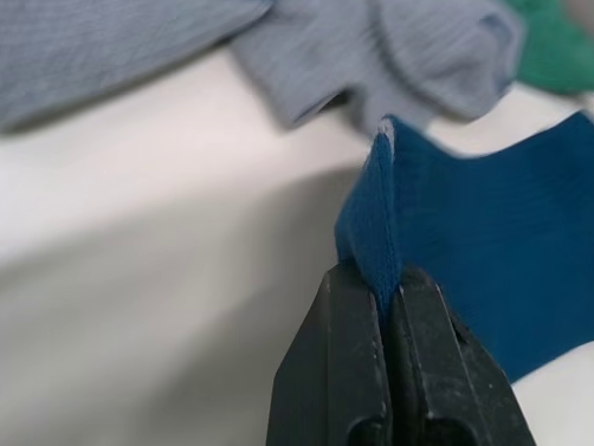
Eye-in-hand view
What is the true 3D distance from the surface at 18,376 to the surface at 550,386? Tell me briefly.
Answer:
approx 148 mm
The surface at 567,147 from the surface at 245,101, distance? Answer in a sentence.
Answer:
My estimate is 135 mm.
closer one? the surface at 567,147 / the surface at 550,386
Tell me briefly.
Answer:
Should be the surface at 550,386.
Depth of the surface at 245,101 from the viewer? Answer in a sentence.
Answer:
That's 151 mm.
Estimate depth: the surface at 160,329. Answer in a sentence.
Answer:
It's 110 mm away.
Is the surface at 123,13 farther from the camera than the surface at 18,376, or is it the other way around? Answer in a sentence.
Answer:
The surface at 123,13 is deeper.
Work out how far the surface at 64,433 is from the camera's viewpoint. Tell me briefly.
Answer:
94 mm.
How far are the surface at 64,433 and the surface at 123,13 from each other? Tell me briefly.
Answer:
Close to 108 mm.
